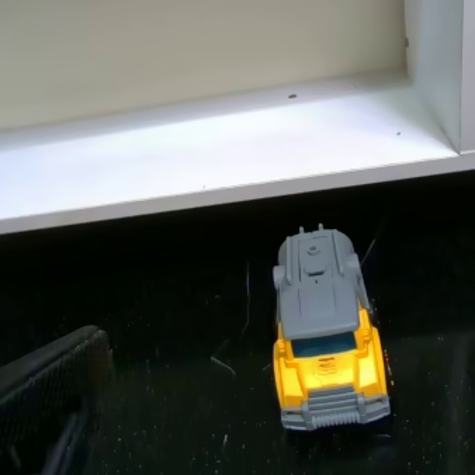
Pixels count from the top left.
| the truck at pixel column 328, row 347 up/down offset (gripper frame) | down 8 centimetres |
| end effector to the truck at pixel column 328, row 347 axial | 11 centimetres |
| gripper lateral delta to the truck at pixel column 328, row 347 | 1 centimetre right |
